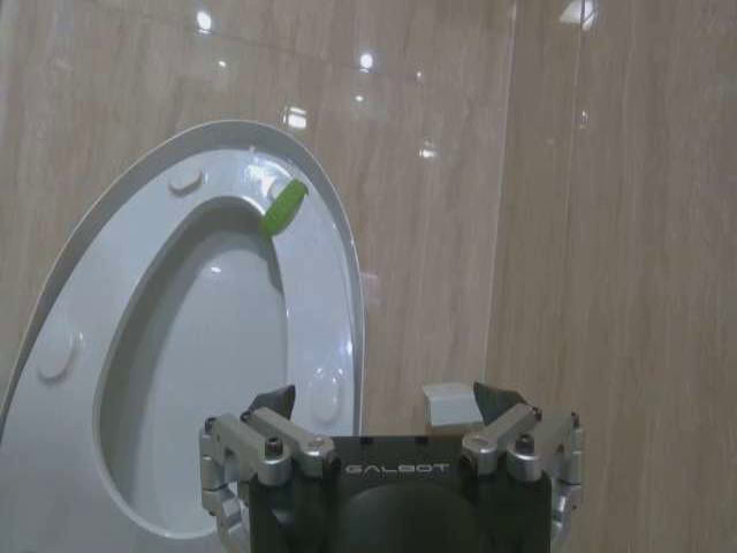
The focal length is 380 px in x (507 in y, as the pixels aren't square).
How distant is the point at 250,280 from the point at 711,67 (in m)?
0.541

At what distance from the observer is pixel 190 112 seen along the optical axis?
762 mm

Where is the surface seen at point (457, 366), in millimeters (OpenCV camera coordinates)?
(177, 121, 782)

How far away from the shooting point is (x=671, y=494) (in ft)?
1.138

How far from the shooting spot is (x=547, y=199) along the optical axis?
627mm

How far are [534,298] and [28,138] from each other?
39.23 inches

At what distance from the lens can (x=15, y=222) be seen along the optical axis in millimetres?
718

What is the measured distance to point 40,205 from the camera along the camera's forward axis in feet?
2.378

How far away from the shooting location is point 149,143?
29.55 inches

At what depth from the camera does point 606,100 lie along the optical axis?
505mm

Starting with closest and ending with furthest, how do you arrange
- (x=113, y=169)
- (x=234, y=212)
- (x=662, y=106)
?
(x=662, y=106), (x=234, y=212), (x=113, y=169)

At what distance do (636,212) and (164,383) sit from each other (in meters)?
0.596

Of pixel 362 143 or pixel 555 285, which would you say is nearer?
pixel 555 285

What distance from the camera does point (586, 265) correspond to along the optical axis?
51.0cm

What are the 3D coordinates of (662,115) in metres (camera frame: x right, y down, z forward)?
(0.319, -0.145, 0.405)

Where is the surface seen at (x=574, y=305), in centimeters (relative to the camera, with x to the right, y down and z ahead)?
(28.5, 1.6, 52.6)

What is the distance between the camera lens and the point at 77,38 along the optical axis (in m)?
0.744

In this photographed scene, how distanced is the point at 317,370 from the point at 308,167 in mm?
220

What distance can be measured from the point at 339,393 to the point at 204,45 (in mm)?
667

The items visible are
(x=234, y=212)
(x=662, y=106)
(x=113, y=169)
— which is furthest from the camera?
(x=113, y=169)

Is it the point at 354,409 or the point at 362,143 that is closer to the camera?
the point at 354,409

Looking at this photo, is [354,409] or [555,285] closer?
[354,409]

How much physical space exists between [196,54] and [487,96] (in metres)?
0.628
